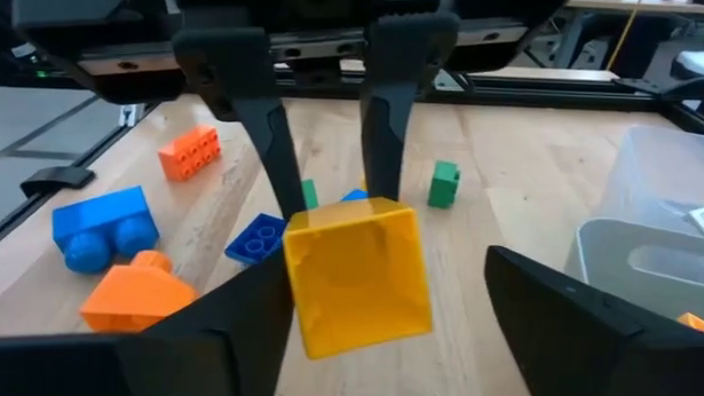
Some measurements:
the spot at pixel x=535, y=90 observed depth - 54 centimetres.
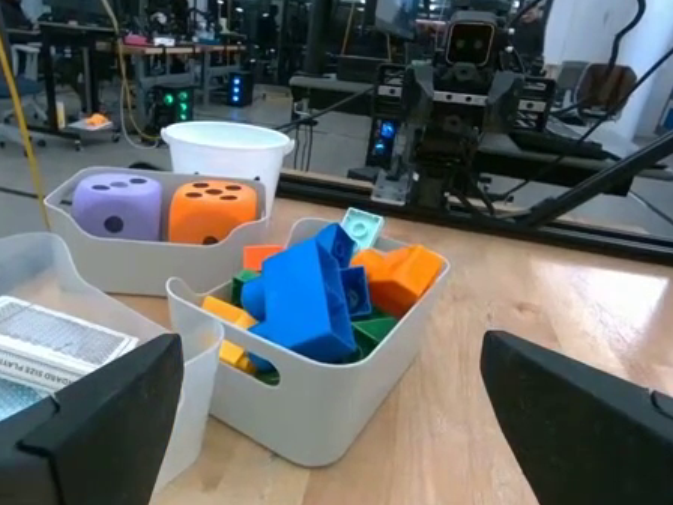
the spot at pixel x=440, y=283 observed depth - 35 centimetres.
